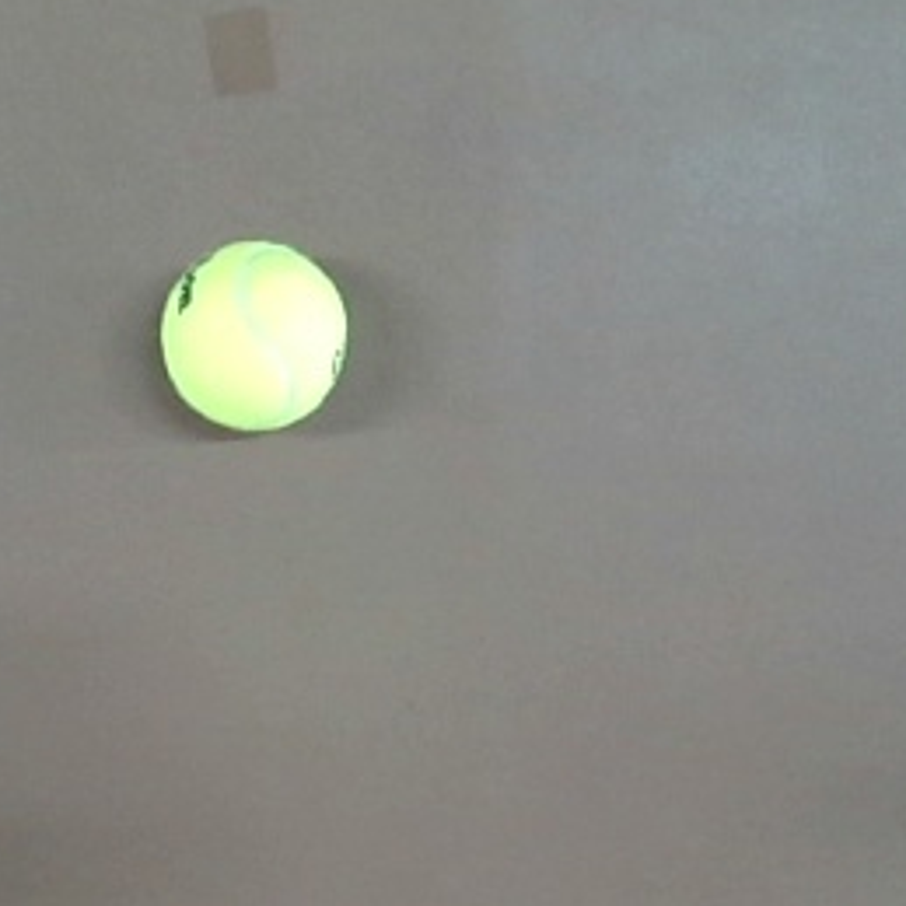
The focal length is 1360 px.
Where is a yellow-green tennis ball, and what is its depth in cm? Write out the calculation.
Location: (253, 320)
Opposite edges: (253, 243), (253, 432)
Apparent size = 432 − 243 = 189 px
True size ≈ 6.6 cm
Distance = focal length × true size ÷ apparent size = 1360 × 6.6 ÷ 189 = 47.5 cm
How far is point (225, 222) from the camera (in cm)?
52.2
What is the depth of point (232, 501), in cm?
54.4
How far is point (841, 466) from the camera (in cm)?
54.7
